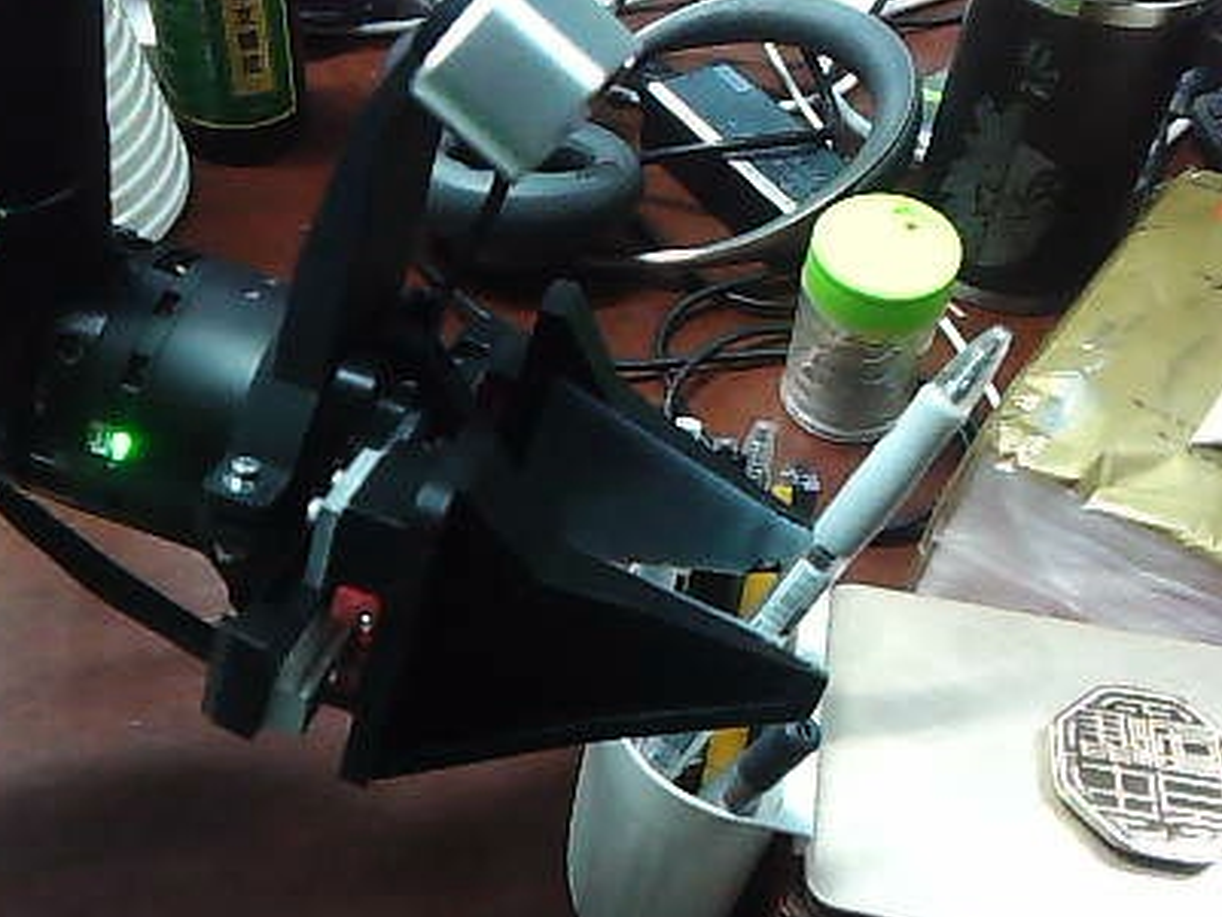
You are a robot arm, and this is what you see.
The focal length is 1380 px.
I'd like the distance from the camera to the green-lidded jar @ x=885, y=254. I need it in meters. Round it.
0.47 meters.
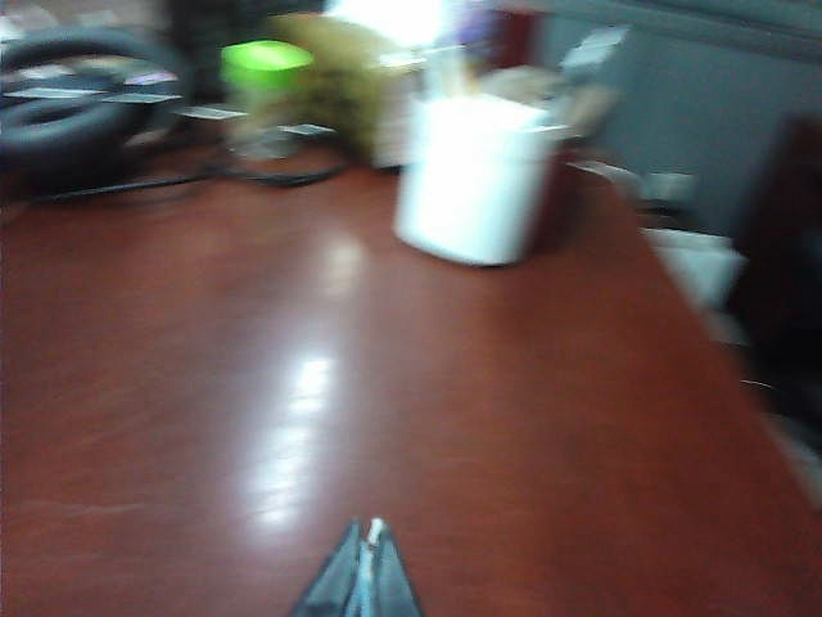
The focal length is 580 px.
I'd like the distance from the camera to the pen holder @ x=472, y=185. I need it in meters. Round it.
0.37 meters.
